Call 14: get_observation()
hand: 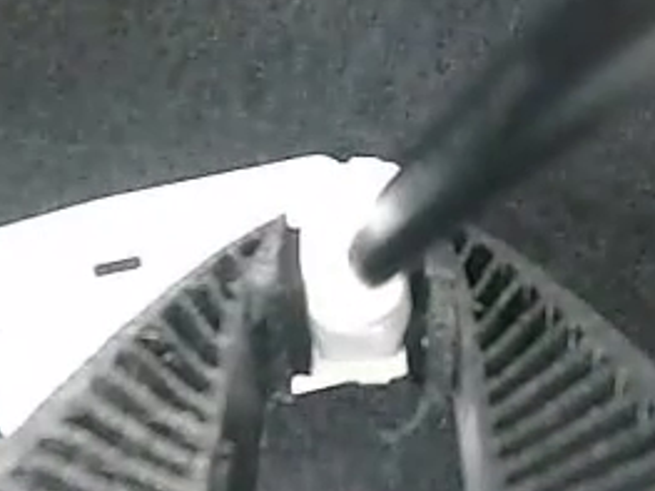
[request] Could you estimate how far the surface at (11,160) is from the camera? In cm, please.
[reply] Approximately 16.8 cm.
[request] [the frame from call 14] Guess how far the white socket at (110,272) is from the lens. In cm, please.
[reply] Approximately 14.4 cm.
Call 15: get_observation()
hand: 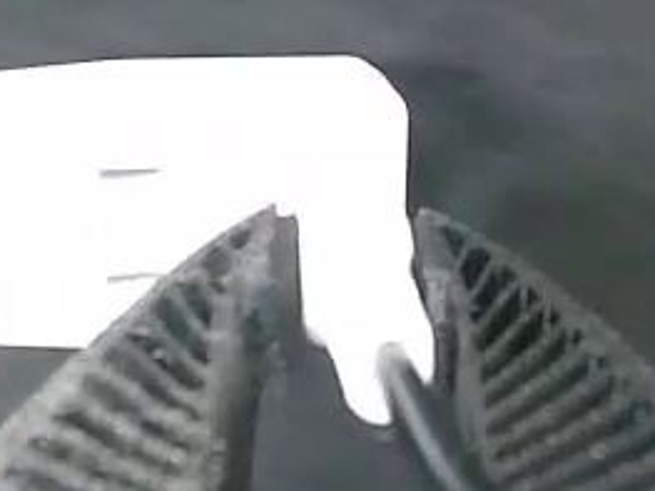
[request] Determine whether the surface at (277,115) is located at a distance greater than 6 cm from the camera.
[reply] Yes.
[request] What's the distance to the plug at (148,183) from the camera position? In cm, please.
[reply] Approximately 13.6 cm.
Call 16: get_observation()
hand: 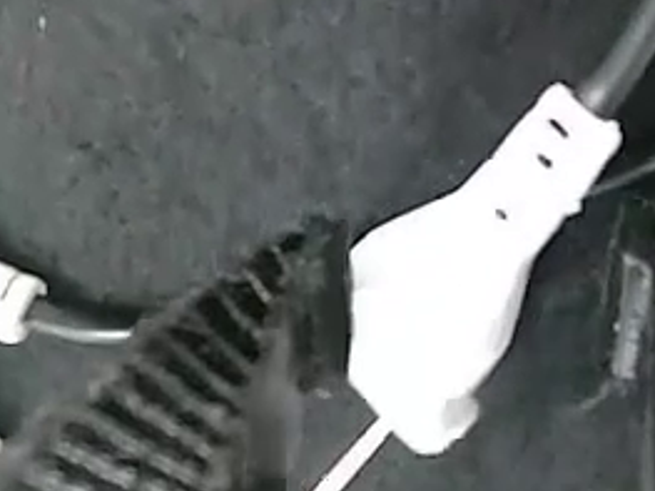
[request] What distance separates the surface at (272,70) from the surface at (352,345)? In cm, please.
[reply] Approximately 3.6 cm.
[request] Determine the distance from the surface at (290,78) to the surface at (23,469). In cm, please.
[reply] Approximately 6.0 cm.
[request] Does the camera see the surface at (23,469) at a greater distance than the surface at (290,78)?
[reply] No.
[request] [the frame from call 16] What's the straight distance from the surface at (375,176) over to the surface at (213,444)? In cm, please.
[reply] Approximately 4.9 cm.
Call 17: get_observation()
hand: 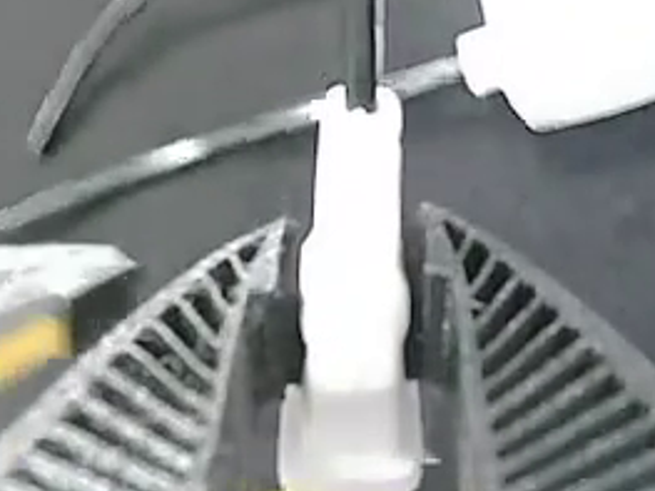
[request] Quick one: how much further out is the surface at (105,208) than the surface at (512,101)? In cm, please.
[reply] Approximately 5.5 cm.
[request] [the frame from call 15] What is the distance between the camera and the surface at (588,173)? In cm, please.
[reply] Approximately 14.4 cm.
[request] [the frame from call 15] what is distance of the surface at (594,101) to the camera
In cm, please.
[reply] Approximately 14.2 cm.
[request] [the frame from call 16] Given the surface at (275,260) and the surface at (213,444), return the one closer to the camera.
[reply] The surface at (213,444).
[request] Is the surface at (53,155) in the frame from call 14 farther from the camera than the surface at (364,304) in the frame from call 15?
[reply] Yes.
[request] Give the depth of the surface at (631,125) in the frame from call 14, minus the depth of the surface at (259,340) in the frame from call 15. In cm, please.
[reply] 4.7 cm.
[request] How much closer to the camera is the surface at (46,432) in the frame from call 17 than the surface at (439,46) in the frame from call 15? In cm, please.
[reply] 4.3 cm.
